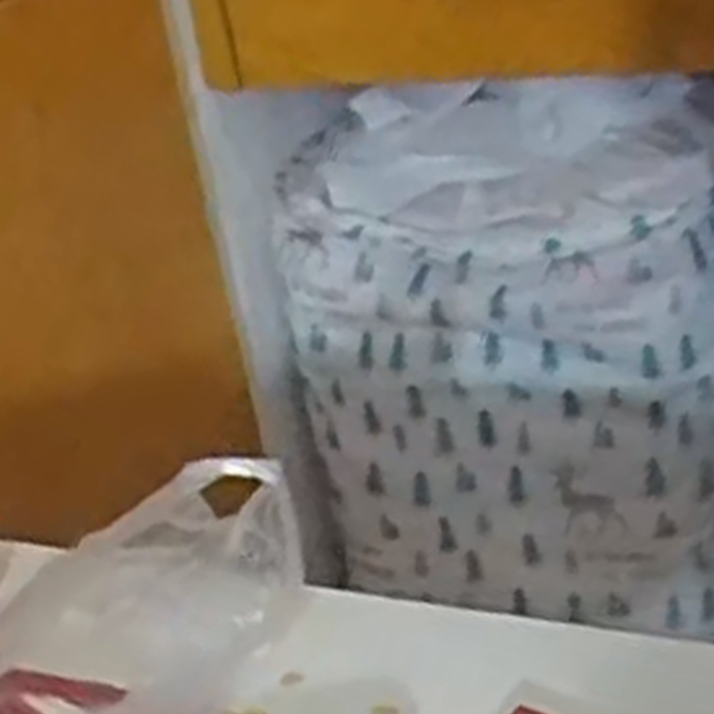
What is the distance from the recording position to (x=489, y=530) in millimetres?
1530

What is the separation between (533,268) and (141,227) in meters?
0.42

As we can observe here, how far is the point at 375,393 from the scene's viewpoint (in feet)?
5.11

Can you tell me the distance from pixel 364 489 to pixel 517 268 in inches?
12.48

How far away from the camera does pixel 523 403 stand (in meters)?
1.49

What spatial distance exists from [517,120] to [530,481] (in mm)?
365

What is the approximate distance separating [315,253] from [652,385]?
0.37 meters

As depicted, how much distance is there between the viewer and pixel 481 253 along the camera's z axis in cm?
143.4

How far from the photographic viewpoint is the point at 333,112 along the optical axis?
157.5cm

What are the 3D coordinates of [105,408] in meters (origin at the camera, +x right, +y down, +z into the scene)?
(-0.223, 0.048, 1.341)

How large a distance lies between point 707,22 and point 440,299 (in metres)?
0.38

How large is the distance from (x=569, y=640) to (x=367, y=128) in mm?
986

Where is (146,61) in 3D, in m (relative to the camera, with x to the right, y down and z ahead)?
(-0.198, -0.280, 1.465)

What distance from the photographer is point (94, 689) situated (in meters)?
0.70

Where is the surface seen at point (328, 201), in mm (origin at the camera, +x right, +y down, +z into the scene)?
(-27, -156, 1531)

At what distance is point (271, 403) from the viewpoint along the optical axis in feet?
5.29

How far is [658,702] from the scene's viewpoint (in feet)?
2.08

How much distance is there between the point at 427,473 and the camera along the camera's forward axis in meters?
1.55
